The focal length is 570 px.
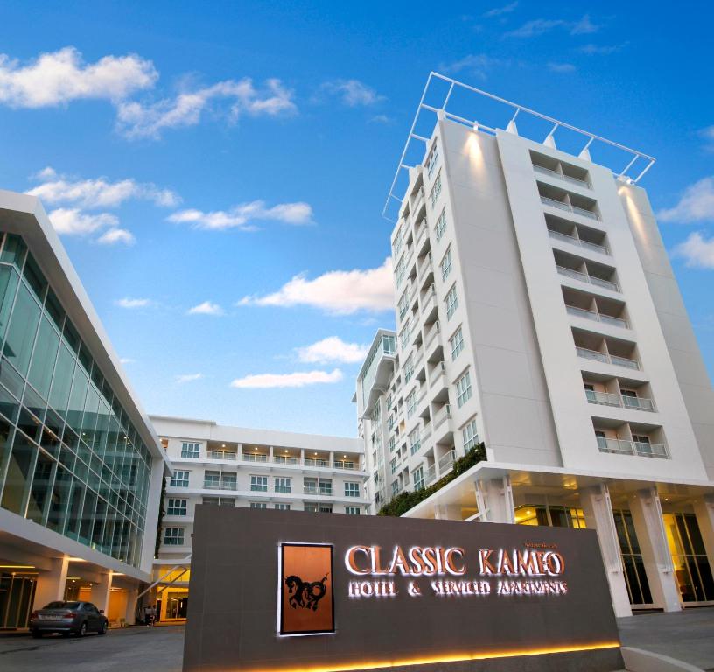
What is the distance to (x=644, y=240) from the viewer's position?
1766 inches

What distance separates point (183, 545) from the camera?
52.9 m

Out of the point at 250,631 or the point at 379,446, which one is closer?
the point at 250,631

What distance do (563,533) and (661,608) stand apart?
69.5 feet

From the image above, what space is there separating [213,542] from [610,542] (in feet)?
87.7

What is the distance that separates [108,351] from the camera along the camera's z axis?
28734 millimetres

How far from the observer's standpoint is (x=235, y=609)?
11391 mm

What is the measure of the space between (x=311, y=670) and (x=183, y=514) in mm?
47022

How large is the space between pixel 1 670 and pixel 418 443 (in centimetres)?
3383

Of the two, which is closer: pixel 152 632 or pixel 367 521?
pixel 367 521

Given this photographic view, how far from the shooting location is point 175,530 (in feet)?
177

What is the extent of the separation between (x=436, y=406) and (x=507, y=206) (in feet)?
48.2

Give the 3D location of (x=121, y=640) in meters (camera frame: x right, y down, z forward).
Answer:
(-9.10, 11.73, 21.89)

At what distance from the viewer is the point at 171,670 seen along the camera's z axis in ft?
39.1

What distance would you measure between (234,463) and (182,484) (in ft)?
17.9

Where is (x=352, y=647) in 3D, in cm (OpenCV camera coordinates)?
(-10, 671, 1224)

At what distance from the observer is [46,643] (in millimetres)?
18547

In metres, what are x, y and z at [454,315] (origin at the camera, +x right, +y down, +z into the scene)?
(6.26, -1.32, 36.41)

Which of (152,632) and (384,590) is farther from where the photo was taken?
(152,632)

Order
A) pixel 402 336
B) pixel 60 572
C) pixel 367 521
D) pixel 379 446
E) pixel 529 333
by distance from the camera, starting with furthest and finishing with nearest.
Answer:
pixel 379 446
pixel 402 336
pixel 529 333
pixel 60 572
pixel 367 521

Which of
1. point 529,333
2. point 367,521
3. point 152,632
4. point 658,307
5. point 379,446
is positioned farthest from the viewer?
point 379,446

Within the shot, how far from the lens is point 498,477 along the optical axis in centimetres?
3073

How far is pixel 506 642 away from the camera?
14.1 metres
